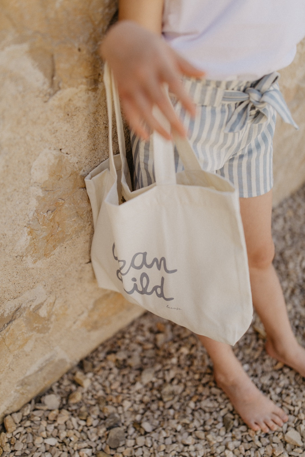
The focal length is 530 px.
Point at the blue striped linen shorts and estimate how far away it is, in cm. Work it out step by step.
Pixel: (225, 132)
Edges: (135, 166), (288, 110)
Apparent size = √((288 - 135)² + (166 - 110)²) = 163 px
Real size ≈ 26.3 cm
Depth = focal length · real size / apparent size = 530 · 26.3 / 163 = 85.5 cm
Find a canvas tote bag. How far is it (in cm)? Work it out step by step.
Pixel: (172, 237)
Edges: (105, 66), (233, 342)
Apparent size = √((233 - 105)² + (342 - 66)²) = 304 px
Real size ≈ 49.1 cm
Depth = focal length · real size / apparent size = 530 · 49.1 / 304 = 85.6 cm
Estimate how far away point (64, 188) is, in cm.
90.4
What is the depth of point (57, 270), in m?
0.99
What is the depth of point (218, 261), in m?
0.84
